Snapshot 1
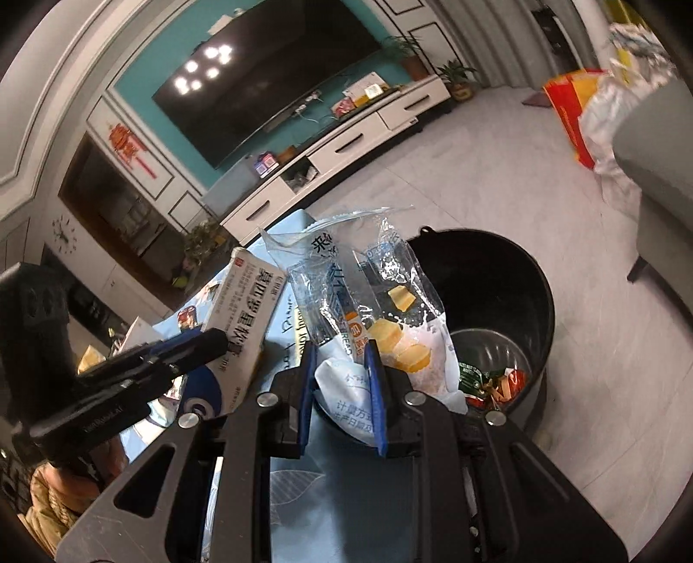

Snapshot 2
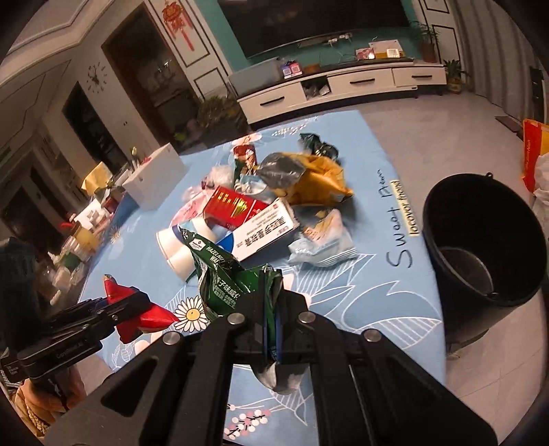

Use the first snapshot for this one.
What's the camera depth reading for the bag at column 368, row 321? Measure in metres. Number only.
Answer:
0.117
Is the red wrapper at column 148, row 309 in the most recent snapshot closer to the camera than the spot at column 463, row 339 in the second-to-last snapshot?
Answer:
yes
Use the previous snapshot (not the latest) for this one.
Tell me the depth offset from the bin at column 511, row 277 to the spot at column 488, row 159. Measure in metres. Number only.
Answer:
0.791
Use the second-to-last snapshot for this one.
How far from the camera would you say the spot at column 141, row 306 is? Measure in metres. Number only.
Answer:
2.521
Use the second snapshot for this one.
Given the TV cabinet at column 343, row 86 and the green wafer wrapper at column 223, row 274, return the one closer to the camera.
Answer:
green wafer wrapper
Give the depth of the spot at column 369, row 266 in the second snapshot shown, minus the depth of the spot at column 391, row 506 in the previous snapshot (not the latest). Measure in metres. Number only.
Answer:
0.082
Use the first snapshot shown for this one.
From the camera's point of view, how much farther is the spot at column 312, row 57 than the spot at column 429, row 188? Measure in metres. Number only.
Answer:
0.312
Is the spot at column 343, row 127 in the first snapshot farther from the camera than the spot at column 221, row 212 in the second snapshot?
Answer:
yes
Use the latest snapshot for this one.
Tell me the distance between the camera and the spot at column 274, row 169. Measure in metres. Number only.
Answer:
0.254
